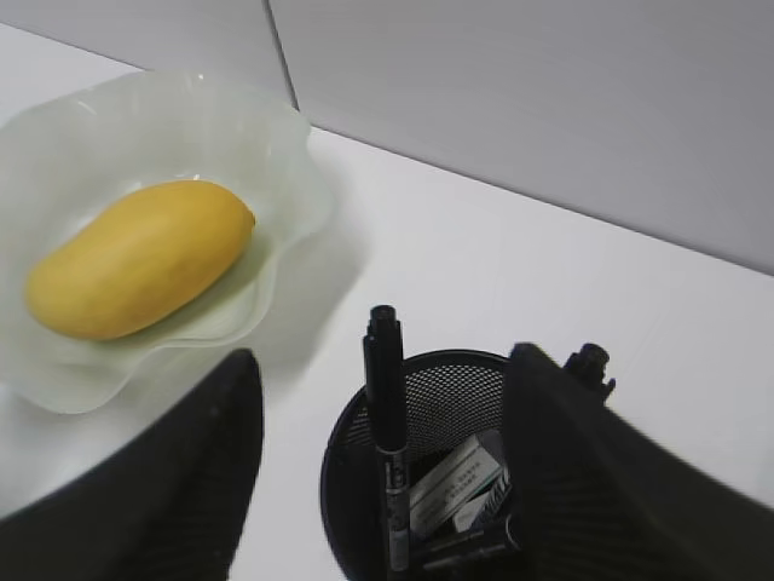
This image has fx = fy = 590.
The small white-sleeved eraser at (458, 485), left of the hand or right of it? right
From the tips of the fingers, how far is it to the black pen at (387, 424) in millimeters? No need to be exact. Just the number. 30
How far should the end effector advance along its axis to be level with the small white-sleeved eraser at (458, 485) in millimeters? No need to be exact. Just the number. 62
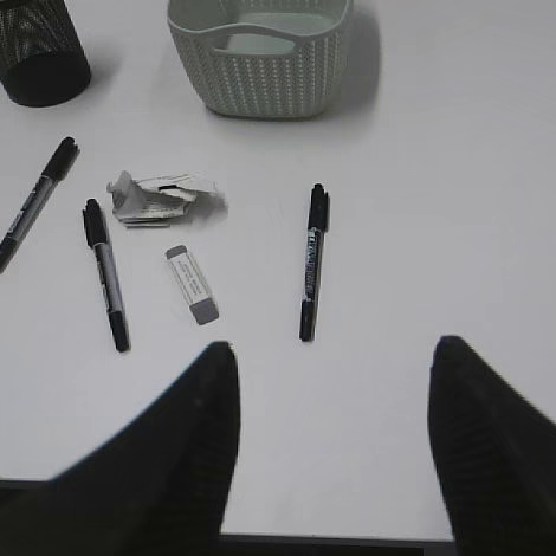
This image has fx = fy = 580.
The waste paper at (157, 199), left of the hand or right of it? left
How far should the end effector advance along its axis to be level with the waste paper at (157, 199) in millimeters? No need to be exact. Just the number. 327
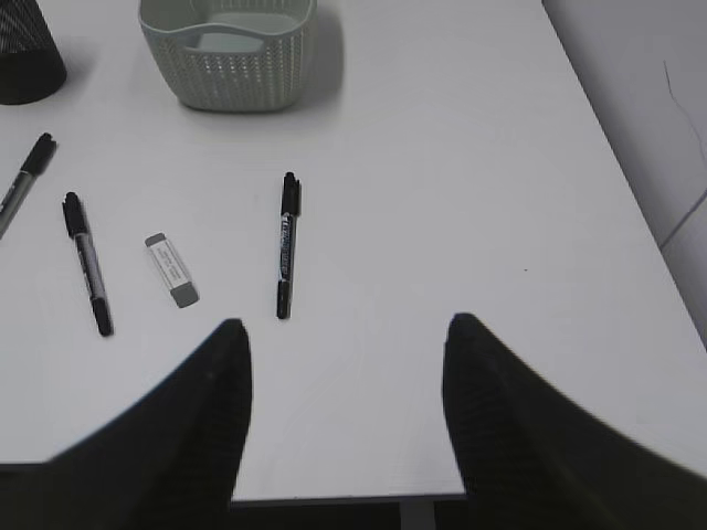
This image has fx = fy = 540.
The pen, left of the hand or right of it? left
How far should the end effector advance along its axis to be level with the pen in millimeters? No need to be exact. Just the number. 274
